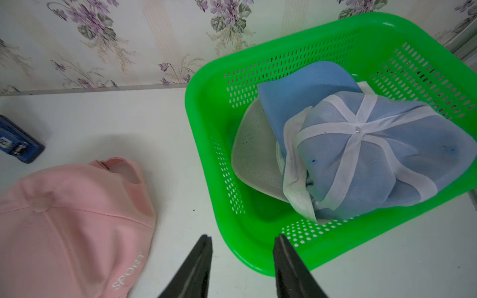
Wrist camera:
Suppose the picture is rotated 360 degrees. Which side of the gripper would the pink baseball cap located at (78, 215) then be on, right or left?
Left.
From the camera's own point of view, is the green perforated plastic basket located at (381, 48) toward its left or right?
Right.
